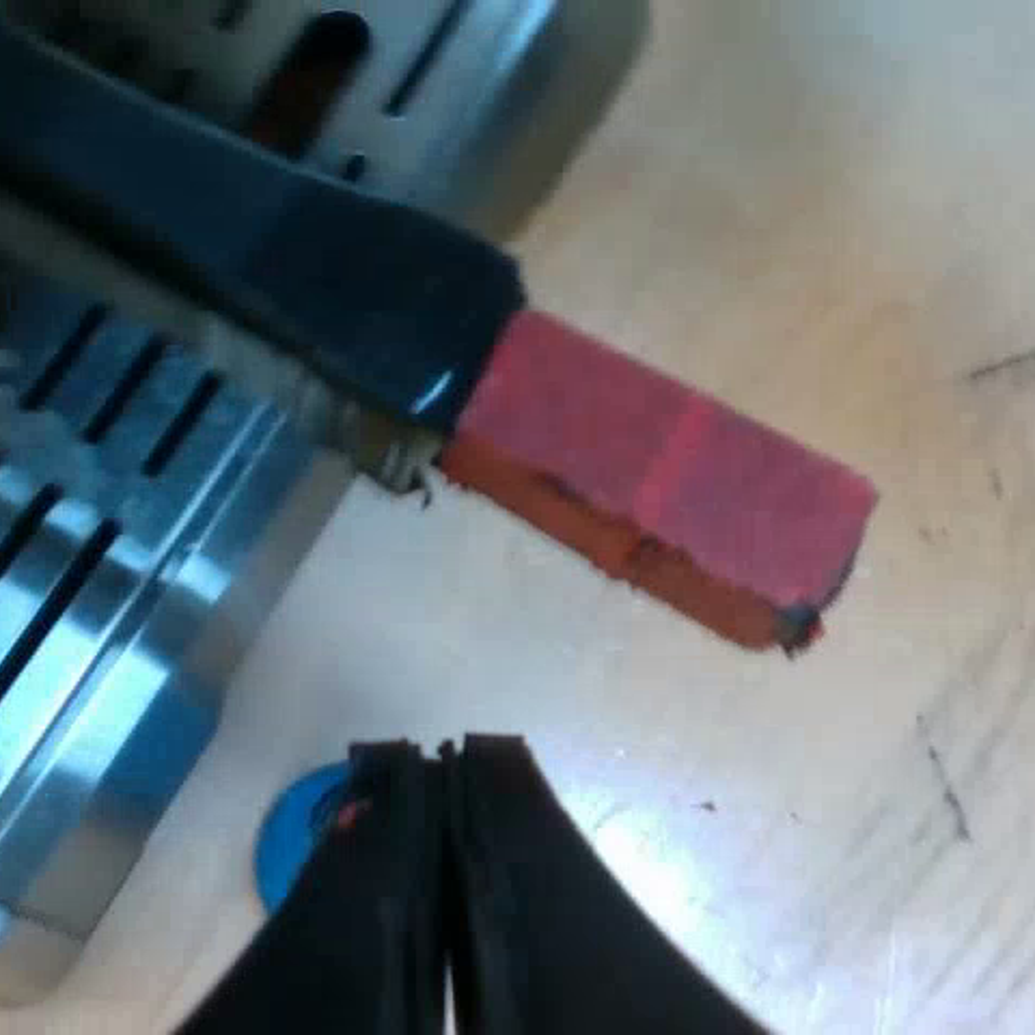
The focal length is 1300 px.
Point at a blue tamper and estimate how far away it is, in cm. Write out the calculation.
Location: (294, 833)
Edge pixels: (256, 887), (335, 761)
Span in pixels = sqrt((335 - 256)^2 + (887 - 761)^2) = 149 px
Real span: about 3.5 cm
Depth = focal length * real span / span in pixels = 1300 * 3.5 / 149 = 30.5 cm
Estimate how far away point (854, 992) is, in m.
0.318
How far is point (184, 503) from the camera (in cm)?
28.7
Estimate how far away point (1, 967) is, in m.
0.268
